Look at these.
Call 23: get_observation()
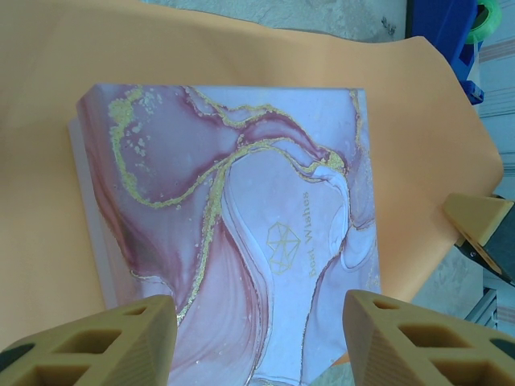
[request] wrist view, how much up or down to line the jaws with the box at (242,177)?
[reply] Moving 2.0 cm up aligns it.
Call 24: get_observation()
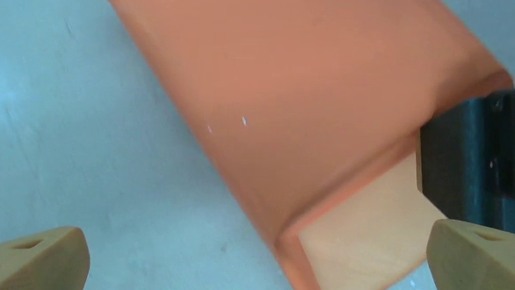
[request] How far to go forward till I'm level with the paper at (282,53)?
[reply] Roughly 10.1 cm.
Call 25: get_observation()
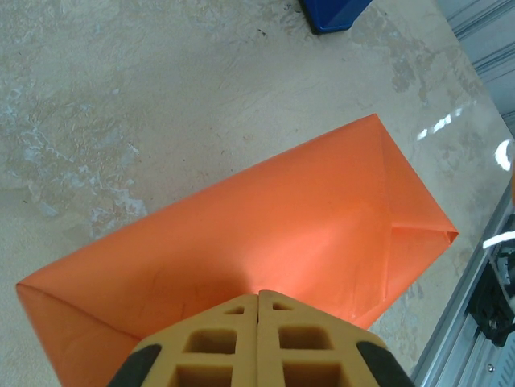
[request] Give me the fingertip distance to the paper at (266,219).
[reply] Distance is 2.7 cm.
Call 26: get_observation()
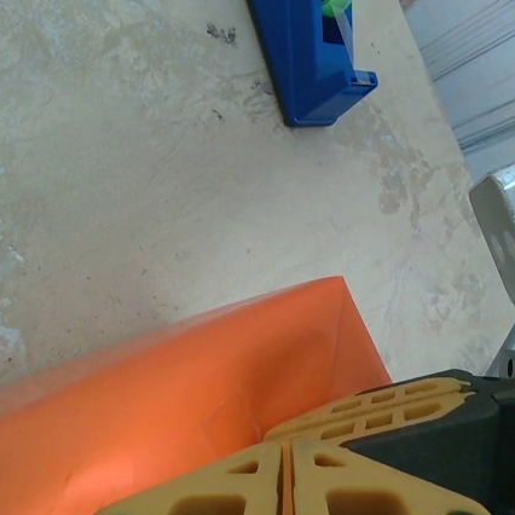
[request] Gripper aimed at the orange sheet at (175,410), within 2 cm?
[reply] no
